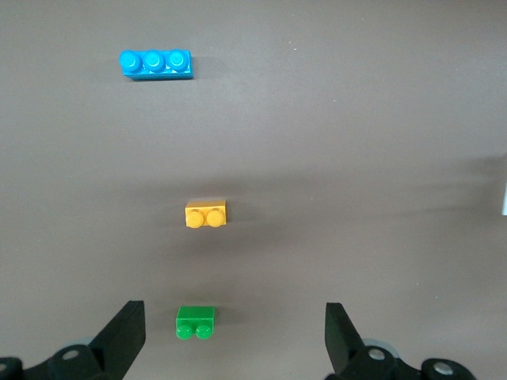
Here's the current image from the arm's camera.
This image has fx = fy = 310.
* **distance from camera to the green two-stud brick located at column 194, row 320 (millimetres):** 519
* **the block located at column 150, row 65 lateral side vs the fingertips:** left
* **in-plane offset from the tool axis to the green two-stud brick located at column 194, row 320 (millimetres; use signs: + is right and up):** (-95, -183)
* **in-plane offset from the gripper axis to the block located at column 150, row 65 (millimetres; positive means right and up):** (-134, 214)
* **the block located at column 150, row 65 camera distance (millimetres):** 417
